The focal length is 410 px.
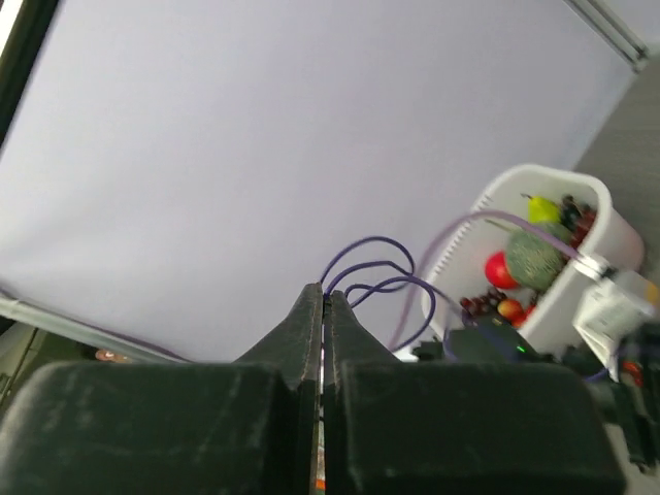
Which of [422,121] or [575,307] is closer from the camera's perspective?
[575,307]

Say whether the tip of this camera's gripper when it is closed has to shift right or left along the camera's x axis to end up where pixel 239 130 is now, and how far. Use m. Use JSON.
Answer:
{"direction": "left", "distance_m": 0.164}

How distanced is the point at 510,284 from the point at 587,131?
0.400m

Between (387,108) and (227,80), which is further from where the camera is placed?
(387,108)

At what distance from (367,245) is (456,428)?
82.6cm

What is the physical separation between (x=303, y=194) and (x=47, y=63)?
0.471 meters

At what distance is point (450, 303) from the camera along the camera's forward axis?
32.42 inches

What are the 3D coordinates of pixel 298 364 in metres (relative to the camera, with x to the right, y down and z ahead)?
(-0.006, 0.022, 0.077)

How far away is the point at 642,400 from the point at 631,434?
30 millimetres

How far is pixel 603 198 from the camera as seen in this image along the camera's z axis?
55.3 centimetres

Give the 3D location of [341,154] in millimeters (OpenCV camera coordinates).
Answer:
(20, -180, 782)

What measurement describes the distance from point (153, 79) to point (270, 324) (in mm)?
516

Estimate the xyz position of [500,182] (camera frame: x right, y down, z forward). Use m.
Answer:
(0.321, -0.124, 0.763)

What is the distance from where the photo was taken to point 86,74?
66.0 cm

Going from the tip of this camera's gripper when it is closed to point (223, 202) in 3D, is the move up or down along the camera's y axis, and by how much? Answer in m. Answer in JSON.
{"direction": "up", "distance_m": 0.103}

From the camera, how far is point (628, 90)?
30.96 inches

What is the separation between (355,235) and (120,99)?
49.4cm

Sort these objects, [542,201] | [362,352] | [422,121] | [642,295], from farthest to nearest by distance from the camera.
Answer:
1. [422,121]
2. [542,201]
3. [642,295]
4. [362,352]

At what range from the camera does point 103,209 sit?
0.729 m

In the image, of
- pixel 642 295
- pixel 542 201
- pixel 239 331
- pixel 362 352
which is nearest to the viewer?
pixel 362 352

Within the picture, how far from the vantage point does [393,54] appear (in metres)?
0.744

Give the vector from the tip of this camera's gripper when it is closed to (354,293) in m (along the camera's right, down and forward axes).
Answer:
(0.052, 0.083, 0.733)

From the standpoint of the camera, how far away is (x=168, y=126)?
0.708 m

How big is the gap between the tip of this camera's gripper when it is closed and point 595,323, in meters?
0.265

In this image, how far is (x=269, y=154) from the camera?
75.6 cm

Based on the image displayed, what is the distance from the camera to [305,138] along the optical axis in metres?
0.760
